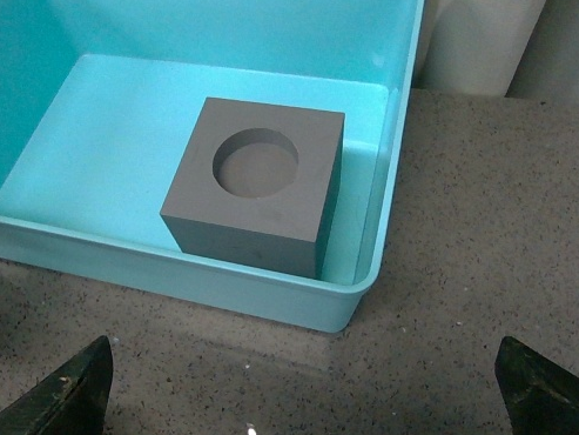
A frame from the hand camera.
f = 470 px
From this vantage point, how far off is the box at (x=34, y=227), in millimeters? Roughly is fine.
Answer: ~239 mm.
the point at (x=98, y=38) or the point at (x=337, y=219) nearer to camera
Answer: The point at (x=337, y=219).
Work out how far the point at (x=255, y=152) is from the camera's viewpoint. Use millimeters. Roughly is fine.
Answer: ~292 mm.
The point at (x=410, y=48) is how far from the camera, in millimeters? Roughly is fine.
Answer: ~286 mm.
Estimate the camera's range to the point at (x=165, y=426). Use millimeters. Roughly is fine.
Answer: ~278 mm.
